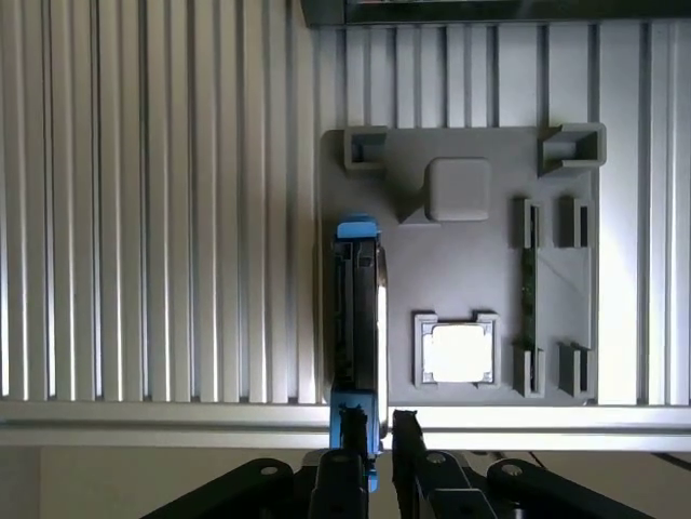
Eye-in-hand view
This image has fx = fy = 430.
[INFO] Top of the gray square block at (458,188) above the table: 6 inches.
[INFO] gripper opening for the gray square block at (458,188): 1 inch.
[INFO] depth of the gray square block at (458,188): 7 inches.
